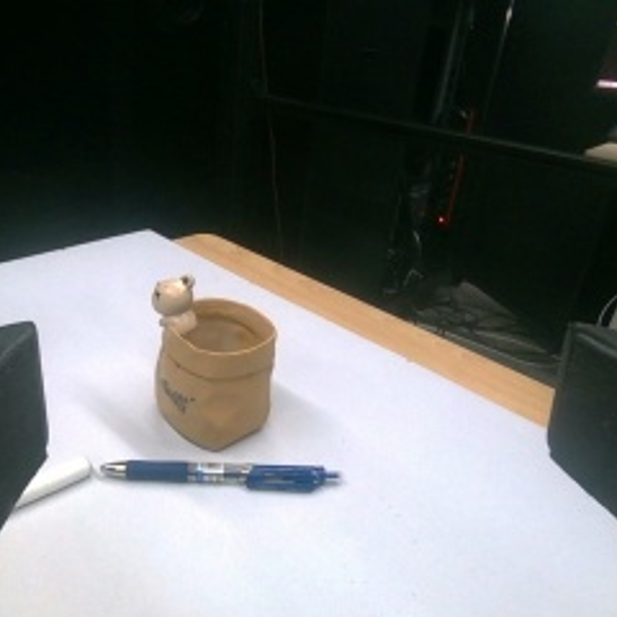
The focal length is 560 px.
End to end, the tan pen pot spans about 105 millimetres.
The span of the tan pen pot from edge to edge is 73 millimetres.
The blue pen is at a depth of 346 millimetres.
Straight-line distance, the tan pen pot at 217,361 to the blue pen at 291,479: 87 millimetres.
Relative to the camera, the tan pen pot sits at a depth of 338 millimetres.
